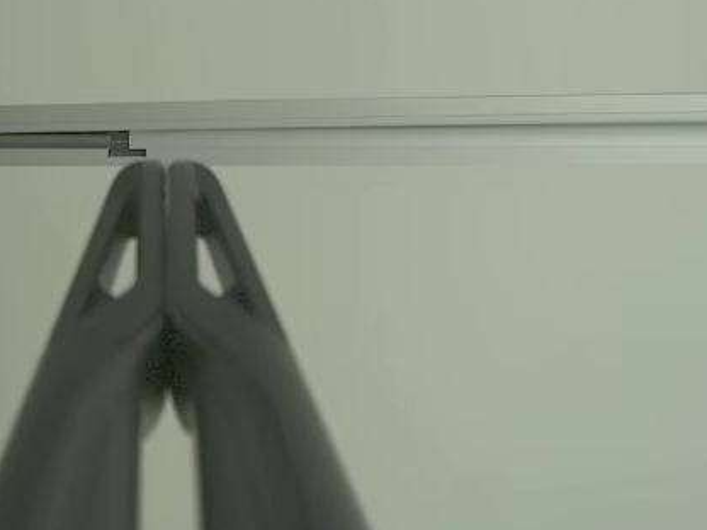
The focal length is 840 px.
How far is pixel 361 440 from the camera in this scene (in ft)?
3.265

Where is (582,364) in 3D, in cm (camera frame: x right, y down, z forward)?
(23.8, 10.1, 98.6)

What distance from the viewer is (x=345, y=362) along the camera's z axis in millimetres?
940

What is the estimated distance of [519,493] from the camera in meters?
1.089

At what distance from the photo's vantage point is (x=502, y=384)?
0.987 m

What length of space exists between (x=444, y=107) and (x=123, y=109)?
28.9 centimetres

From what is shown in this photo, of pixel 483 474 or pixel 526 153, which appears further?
pixel 483 474

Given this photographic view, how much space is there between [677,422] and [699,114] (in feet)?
1.277

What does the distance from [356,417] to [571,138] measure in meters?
0.385

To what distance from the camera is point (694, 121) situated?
0.829m

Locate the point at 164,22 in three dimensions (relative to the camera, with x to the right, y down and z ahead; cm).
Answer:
(-15.8, -20.5, 68.4)

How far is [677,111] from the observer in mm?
814

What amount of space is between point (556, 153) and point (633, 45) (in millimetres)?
119

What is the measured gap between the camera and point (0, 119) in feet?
2.318

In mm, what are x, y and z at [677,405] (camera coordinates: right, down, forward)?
(348, 148, 1039)

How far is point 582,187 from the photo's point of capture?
0.859 meters

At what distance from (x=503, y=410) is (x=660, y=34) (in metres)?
0.442

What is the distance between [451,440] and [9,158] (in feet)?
1.925

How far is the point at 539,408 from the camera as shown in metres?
1.016
